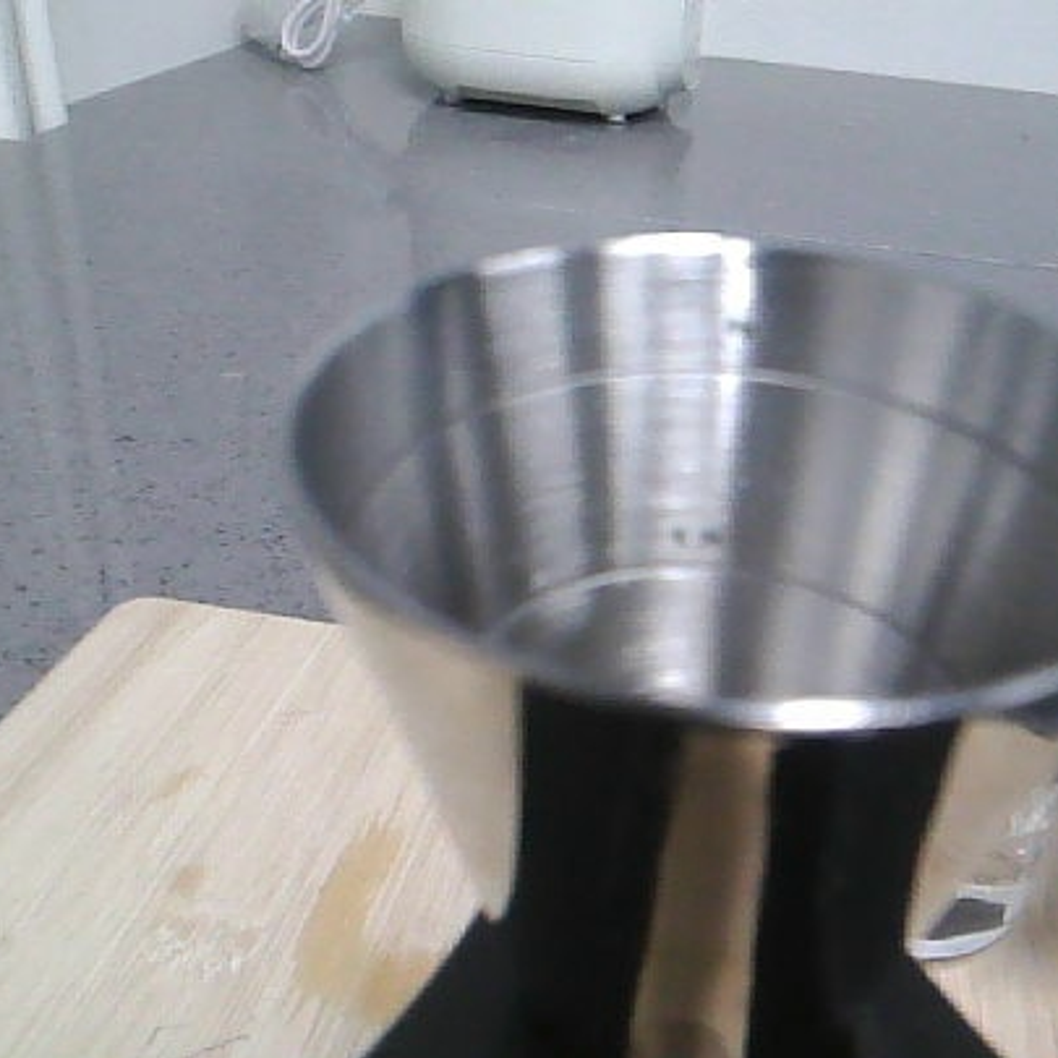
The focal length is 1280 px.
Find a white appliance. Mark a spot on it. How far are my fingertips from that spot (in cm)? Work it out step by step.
Where the fingertips would meet: pixel (676, 941), depth ≈ 11.6 cm
White appliance: pixel (549, 40), depth ≈ 89.2 cm
Ahead = object depth - fingertip depth = 89.2 - 11.6 = 77.6 cm
Right of the fingertips ≈ -9.0 cm
Down from the fingertips ≈ -40.1 cm
Straight-line distance = √(ahead² + right² + down²) = √(77.6² + (-9.0)² + (-40.1)²) = 87.8 cm
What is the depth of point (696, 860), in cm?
6.1
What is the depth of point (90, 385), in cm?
47.2
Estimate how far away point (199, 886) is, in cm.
24.2
